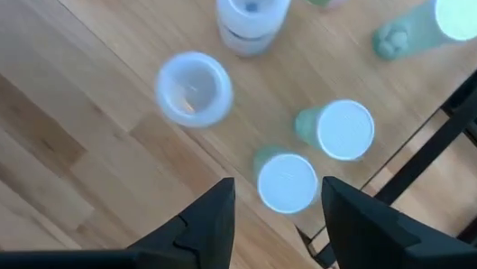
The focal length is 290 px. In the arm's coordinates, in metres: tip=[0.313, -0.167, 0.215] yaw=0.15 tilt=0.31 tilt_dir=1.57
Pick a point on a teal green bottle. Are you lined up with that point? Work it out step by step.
Teal green bottle: pixel (286, 182)
Going straight down, the gripper lands at: (276, 178)
Offset right in the picture ≈ 0.005 m
Offset up in the picture ≈ -0.003 m
Picture right, in the arm's axes = (cos(yaw), sin(yaw)) = (cos(0.15), sin(0.15)) = (0.989, 0.149)
Picture up, in the arm's axes = (-sin(yaw), cos(yaw)) = (-0.149, 0.989)
Move = offset right × picture right + offset up × picture up = 0.005 × (0.989, 0.149) + (-0.003) × (-0.149, 0.989) = (0.005, -0.002) m
Goal = tip + move = (0.313, -0.167) + (0.005, -0.002) = (0.318, -0.169) m
Length of the move = √(0.005² + (-0.002)²) = 0.005 m
Lined up (within 0.02 m)? 0.005 < 0.02, so yes
